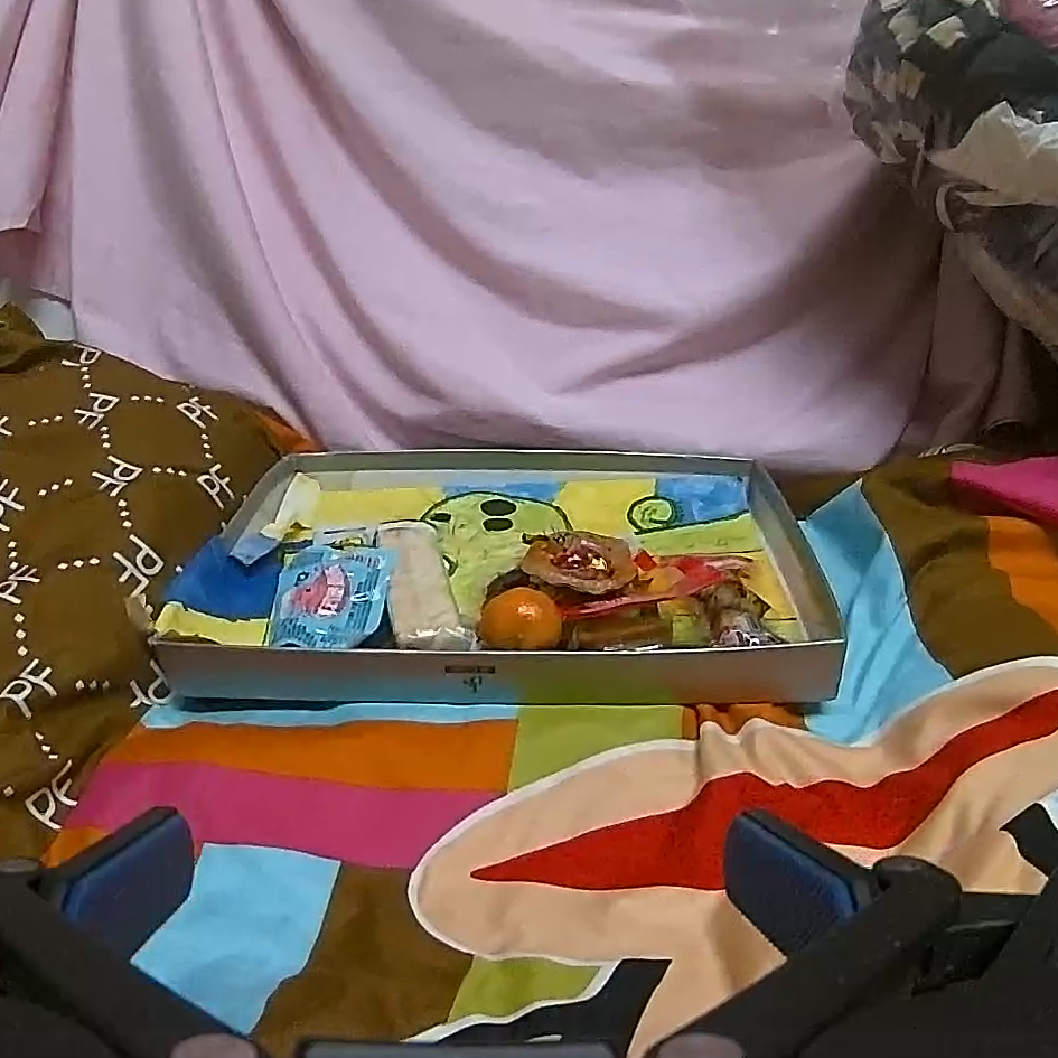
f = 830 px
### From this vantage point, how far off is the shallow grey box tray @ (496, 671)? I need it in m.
0.387 metres.

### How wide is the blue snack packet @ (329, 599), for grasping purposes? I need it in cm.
6.0 centimetres.

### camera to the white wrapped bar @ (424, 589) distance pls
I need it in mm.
437 millimetres.

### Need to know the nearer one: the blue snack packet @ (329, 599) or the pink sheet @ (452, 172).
The blue snack packet.

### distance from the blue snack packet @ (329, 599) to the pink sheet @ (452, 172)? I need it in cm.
40.2 centimetres.

